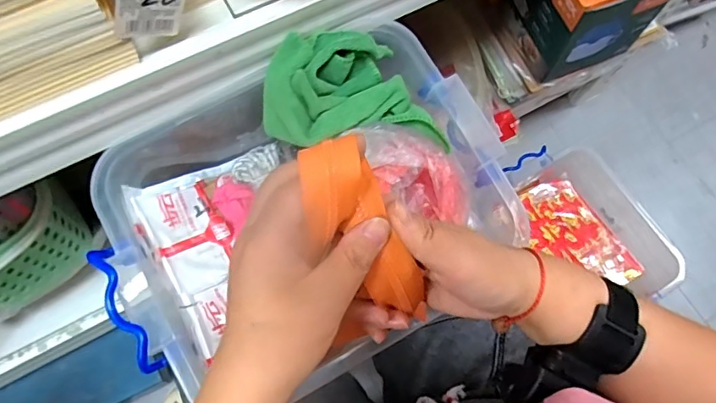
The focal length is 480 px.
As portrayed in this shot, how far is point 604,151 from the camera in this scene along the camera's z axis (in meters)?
1.030

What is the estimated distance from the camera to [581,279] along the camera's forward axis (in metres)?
0.301

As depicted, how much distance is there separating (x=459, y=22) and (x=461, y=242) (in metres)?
0.544

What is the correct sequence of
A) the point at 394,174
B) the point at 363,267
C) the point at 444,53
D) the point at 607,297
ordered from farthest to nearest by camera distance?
the point at 444,53, the point at 394,174, the point at 607,297, the point at 363,267

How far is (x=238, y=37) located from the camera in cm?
37.3

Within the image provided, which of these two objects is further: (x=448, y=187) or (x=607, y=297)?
(x=448, y=187)

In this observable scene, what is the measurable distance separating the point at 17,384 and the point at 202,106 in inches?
24.83

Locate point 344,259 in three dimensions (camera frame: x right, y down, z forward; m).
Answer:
(-0.007, 0.030, 0.249)

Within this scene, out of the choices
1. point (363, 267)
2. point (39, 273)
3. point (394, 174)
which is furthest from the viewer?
point (39, 273)

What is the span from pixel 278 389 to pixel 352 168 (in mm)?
118

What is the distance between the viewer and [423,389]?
0.476m

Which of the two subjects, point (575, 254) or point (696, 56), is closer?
point (575, 254)

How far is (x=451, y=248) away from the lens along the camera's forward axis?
270 millimetres

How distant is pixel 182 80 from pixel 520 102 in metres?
0.555

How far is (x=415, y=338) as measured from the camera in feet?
1.597

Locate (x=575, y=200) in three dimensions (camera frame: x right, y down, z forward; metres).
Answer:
(0.423, -0.002, 0.939)

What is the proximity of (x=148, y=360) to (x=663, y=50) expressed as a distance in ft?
3.813

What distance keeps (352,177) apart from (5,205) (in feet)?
1.431

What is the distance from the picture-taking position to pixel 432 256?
267 mm

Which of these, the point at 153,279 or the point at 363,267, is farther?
the point at 153,279

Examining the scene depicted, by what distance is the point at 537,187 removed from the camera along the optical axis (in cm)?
95.0

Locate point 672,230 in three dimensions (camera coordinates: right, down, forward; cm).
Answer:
(64.5, 6.0, 99.3)

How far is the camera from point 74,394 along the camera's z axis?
0.776 m
